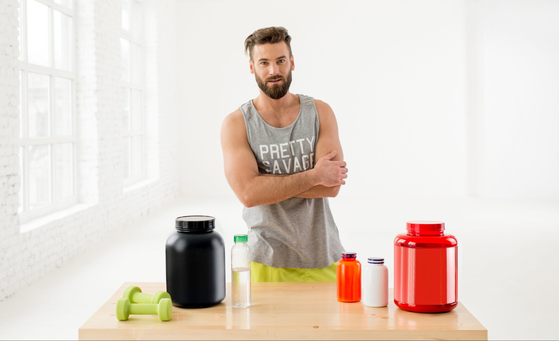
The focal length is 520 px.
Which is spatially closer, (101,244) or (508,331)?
(508,331)

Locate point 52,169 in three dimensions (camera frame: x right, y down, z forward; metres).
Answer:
(-1.83, -0.01, 4.21)

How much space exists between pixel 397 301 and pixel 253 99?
939 mm

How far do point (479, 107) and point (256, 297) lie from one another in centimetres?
745

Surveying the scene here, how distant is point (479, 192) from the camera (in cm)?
800

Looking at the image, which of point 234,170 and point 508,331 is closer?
point 234,170

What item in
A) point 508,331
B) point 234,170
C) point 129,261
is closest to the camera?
point 234,170

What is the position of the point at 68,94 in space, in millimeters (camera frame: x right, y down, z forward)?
(-1846, -667, 4566)

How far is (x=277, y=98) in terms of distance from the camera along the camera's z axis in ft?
5.89

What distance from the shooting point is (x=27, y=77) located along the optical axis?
376 centimetres

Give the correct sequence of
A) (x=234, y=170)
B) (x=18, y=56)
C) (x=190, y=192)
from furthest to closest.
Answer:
(x=190, y=192) → (x=18, y=56) → (x=234, y=170)

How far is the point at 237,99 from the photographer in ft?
27.3

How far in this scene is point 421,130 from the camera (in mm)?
8133

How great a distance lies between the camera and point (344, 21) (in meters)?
8.09

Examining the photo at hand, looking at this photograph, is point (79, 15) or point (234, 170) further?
point (79, 15)

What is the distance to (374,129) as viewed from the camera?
26.8ft

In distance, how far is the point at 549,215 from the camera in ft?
20.8

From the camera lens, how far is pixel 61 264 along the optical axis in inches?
158

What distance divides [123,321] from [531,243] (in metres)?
4.50

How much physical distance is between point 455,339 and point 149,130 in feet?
20.8

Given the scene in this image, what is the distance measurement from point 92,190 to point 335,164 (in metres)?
3.54

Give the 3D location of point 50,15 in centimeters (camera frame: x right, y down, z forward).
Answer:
(-185, -125, 422)

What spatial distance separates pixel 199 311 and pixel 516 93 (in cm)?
770
